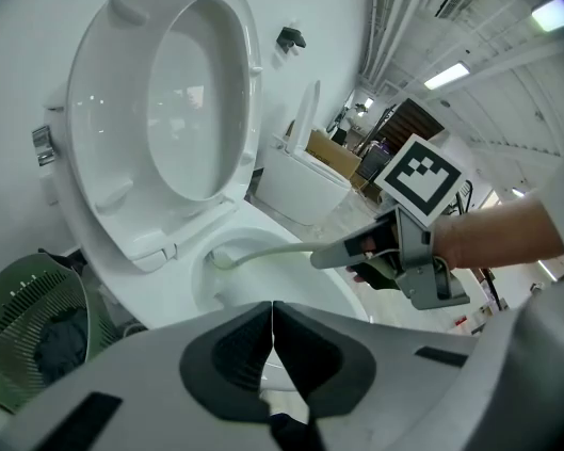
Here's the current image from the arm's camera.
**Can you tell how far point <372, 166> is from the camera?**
about 353.5 cm

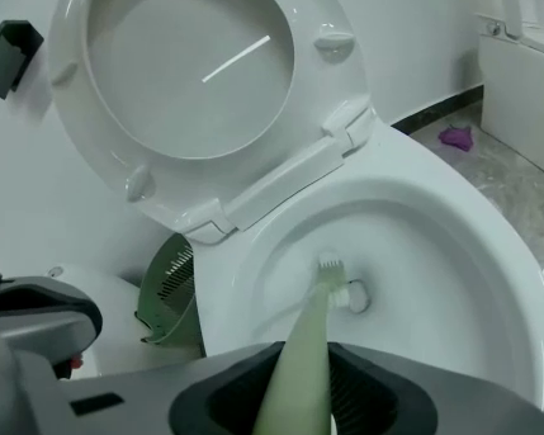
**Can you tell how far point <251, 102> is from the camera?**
about 25.1 cm

